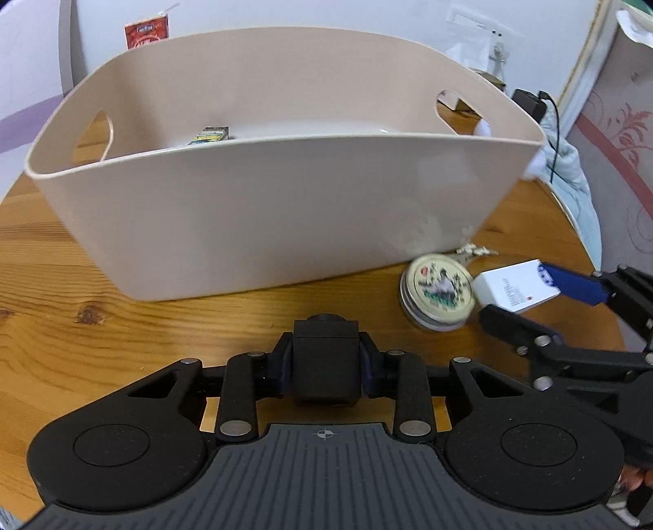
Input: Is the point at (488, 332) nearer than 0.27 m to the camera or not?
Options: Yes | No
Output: Yes
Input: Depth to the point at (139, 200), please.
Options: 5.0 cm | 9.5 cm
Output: 9.5 cm
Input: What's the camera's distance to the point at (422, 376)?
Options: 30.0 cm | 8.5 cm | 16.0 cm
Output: 8.5 cm
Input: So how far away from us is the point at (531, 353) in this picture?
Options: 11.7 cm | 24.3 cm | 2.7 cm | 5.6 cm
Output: 11.7 cm
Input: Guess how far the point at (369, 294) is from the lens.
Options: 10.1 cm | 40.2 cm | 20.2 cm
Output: 20.2 cm
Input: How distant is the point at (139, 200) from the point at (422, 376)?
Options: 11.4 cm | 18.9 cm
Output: 11.4 cm
